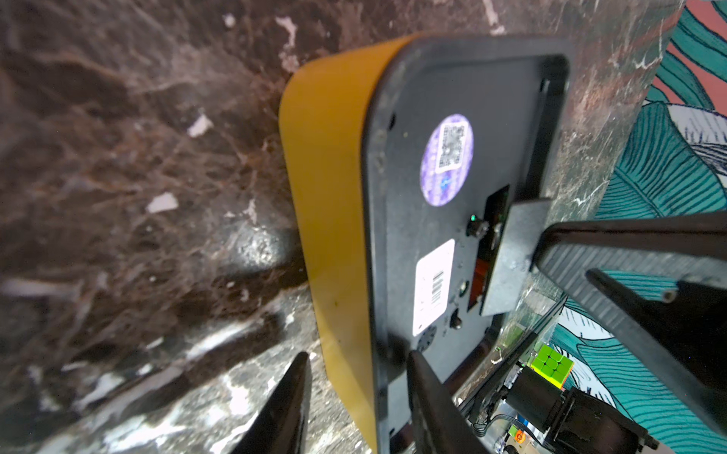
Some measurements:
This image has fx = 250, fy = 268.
[request] Could you check if the spot at pixel x=465, y=198 is closer to the camera than 4 cm?
[reply] no
[request] What's the z-distance of the spot at pixel x=210, y=193 from the camera, in cm? Reply in plain English.
[reply] Approximately 7.0 cm.
[request] Camera-to-spot at pixel x=277, y=56 range, in cm? Reply in plain English.
[reply] 6.9 cm or so.
[request] Checking: how far is the spot at pixel x=283, y=106 from my camera right now, in cm? Reply in plain English.
[reply] I'd estimate 7.1 cm.
